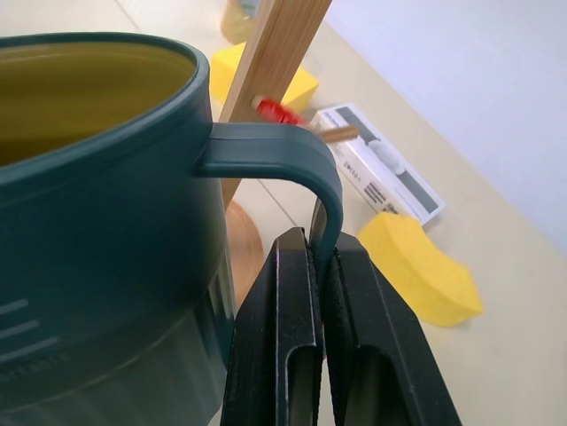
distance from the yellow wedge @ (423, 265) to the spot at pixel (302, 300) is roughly 0.29 m
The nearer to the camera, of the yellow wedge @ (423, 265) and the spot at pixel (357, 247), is the spot at pixel (357, 247).
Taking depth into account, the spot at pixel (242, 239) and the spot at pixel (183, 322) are 0.23 m apart.
